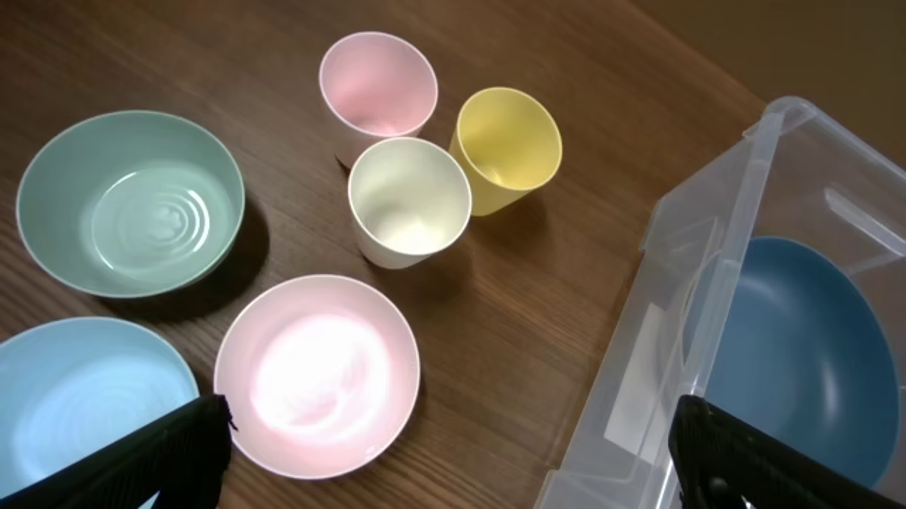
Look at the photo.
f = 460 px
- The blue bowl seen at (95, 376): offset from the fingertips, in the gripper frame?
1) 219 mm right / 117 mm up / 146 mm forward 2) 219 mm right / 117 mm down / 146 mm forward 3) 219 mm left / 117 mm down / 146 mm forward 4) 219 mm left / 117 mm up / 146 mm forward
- 3
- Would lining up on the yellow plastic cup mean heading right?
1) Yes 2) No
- 1
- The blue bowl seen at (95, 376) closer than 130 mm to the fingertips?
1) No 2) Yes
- 1
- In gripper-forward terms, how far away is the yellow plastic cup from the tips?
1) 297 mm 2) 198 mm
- 1
